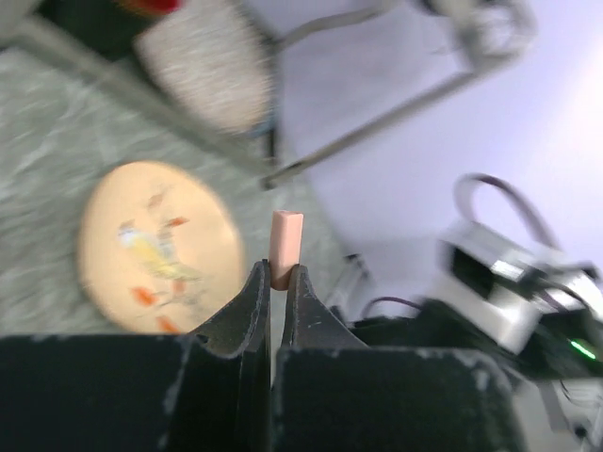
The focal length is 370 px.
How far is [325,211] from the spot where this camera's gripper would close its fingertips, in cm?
68.2

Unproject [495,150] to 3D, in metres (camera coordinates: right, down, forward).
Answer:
(0.349, -0.140, 0.656)

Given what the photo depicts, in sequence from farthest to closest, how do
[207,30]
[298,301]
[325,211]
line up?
[325,211] → [207,30] → [298,301]

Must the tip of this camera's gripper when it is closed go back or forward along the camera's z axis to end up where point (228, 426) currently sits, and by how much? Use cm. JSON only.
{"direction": "back", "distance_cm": 9.3}

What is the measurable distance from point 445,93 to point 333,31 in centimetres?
31.3

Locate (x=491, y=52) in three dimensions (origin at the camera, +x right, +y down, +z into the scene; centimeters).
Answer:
(21.9, -20.2, 41.8)

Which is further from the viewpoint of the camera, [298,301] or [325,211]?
[325,211]

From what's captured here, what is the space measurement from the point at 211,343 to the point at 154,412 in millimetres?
42

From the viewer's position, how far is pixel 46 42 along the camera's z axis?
34.2 cm

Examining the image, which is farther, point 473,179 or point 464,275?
point 473,179

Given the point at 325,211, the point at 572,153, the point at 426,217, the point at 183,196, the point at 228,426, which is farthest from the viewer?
the point at 325,211

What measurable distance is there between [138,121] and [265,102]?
23.5cm

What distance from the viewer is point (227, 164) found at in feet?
1.826

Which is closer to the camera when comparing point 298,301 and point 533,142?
point 298,301

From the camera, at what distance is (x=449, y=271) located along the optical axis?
24.1 cm

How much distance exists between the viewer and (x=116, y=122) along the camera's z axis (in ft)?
1.355

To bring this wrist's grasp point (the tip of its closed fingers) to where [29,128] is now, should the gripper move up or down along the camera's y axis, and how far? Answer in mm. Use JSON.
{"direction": "up", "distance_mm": 109}

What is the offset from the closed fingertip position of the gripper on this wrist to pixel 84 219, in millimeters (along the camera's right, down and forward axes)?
(-181, -25, 168)

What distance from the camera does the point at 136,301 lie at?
1.149 feet

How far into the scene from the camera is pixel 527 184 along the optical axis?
65.6cm

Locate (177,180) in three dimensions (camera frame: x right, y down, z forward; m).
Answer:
(-0.144, -0.056, 0.431)

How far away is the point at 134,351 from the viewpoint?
0.033 meters

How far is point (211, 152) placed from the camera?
0.534 meters

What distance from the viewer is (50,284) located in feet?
0.996

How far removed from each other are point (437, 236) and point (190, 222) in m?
0.517

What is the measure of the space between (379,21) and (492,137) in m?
0.288

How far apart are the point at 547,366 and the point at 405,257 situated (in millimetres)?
535
